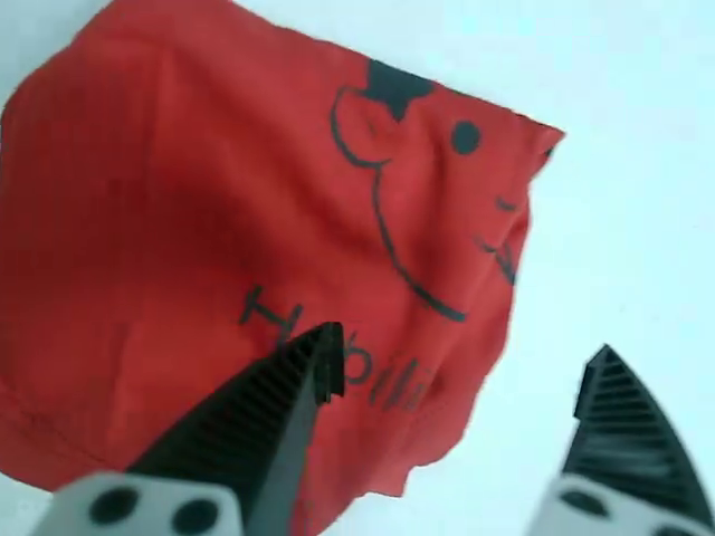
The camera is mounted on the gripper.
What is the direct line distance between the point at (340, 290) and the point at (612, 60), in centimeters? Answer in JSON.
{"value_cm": 12.4}

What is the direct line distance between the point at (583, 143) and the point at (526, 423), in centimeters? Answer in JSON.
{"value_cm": 11.1}

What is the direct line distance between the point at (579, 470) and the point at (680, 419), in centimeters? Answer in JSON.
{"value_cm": 17.5}

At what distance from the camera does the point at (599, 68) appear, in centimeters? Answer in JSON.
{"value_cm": 17.6}

